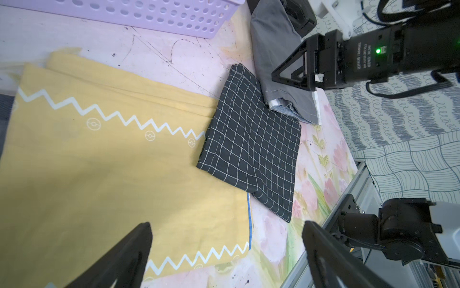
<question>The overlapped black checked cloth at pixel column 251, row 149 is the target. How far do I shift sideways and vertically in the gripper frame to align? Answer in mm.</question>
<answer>right: 38 mm and down: 43 mm</answer>
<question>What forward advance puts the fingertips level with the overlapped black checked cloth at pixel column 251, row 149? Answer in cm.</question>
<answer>16.5 cm</answer>
